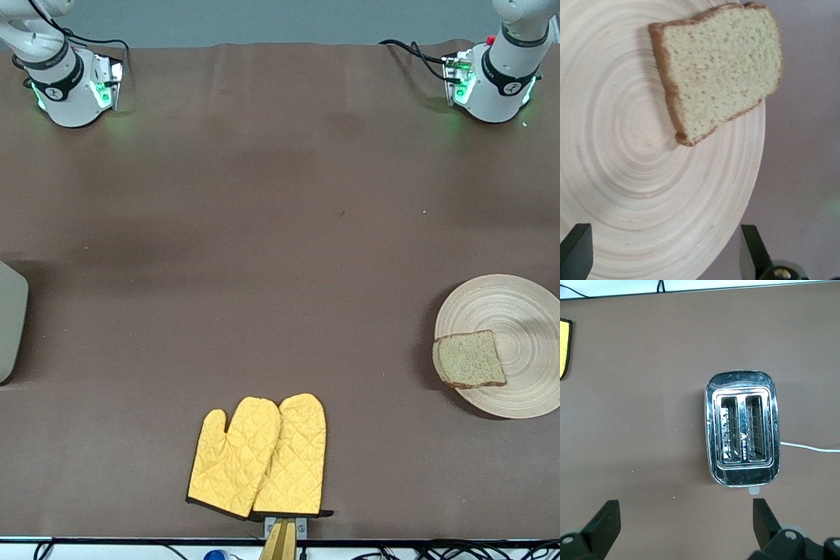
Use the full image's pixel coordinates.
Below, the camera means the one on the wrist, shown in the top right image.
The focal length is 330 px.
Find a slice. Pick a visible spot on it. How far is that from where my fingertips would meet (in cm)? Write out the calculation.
Where the fingertips would meet: at (665, 250), depth ≈ 16.4 cm
Slice: at (717, 70), depth ≈ 31.6 cm
Forward = object depth − fingertip depth = 31.6 − 16.4 = 15.2 cm
Right of the fingertips ≈ 4.1 cm
Down from the fingertips ≈ -11.5 cm
Distance = √(forward² + right² + down²) = √(15.2² + 4.1² + (-11.5)²) = 19.5 cm
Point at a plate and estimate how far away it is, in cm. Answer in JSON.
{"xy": [564, 132], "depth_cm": 23.1}
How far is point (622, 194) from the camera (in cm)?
27.7
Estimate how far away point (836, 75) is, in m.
0.706
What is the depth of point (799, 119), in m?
0.573
